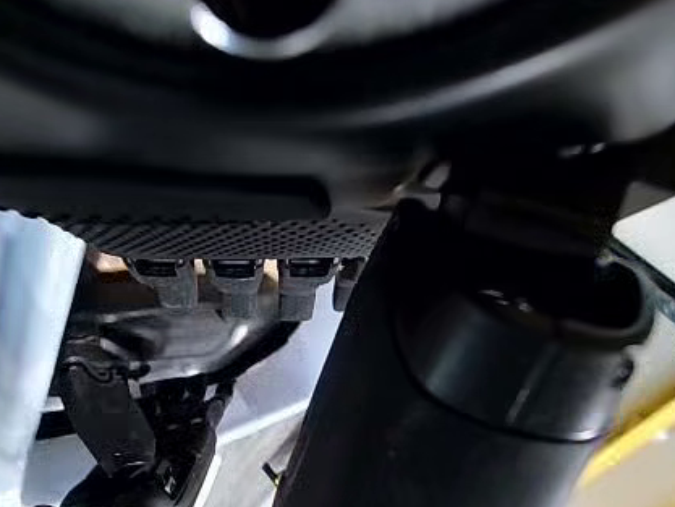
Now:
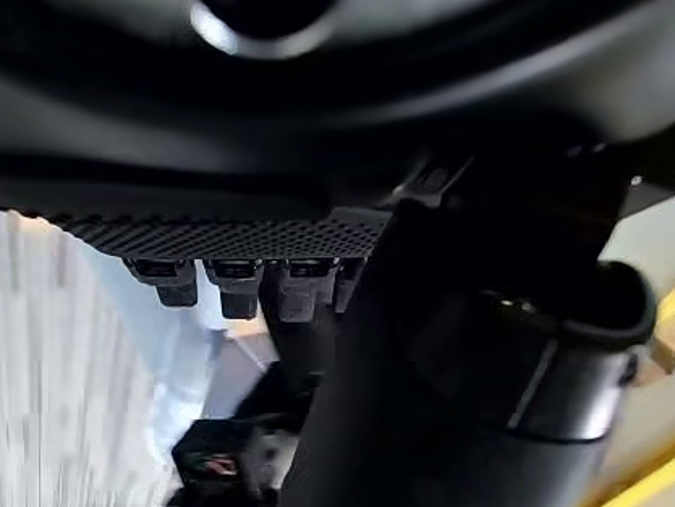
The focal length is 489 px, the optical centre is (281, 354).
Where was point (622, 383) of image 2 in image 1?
on the gripper
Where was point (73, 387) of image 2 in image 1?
out of view
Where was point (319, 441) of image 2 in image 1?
on the gripper
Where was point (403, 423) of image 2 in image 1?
on the gripper
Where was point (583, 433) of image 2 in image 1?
on the gripper
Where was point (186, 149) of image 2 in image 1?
on the gripper
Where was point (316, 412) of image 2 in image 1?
on the gripper
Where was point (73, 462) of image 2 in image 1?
out of view
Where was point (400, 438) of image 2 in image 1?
on the gripper
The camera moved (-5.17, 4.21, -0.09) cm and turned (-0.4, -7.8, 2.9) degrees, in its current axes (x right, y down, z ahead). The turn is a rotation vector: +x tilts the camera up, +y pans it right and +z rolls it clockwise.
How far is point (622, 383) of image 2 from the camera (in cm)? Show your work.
In image 1: it moves with the camera, so can't triangulate
Estimated depth ≈ 5.6 cm
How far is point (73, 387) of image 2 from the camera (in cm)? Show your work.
In image 1: out of view, so can't triangulate
Estimated depth ≈ 93.0 cm
